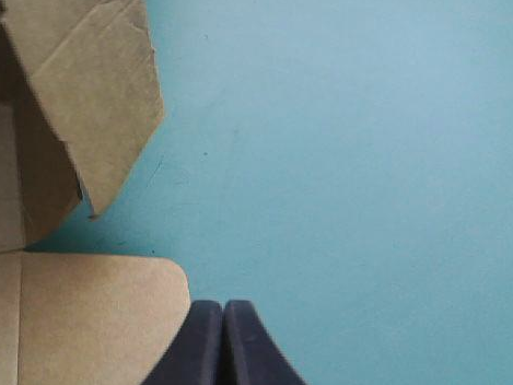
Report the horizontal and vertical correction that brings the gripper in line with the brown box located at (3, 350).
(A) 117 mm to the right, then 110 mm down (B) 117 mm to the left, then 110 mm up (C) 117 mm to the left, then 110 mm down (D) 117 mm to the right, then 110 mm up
(C) 117 mm to the left, then 110 mm down
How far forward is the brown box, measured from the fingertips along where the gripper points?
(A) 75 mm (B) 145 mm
(B) 145 mm
